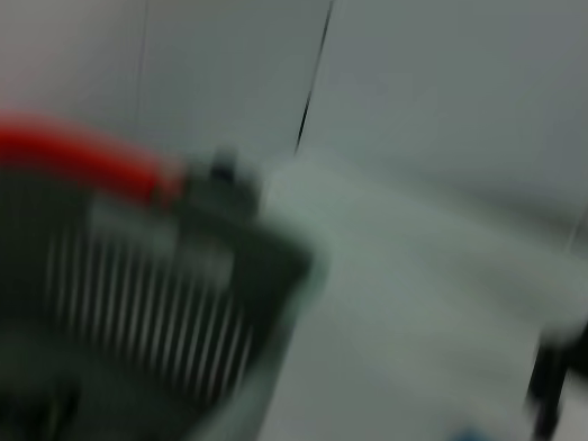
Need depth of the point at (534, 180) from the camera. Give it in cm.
90.0
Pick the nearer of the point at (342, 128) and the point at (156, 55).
point at (156, 55)
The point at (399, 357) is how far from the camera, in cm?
56.1
